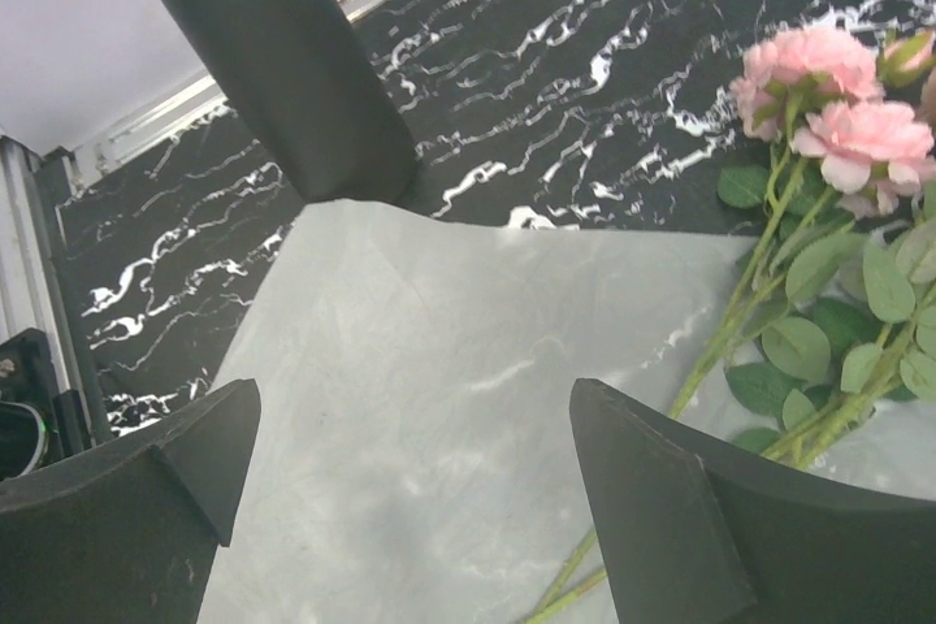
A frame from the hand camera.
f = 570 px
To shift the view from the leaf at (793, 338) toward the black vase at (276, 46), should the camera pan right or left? left
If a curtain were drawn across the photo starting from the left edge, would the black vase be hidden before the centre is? yes
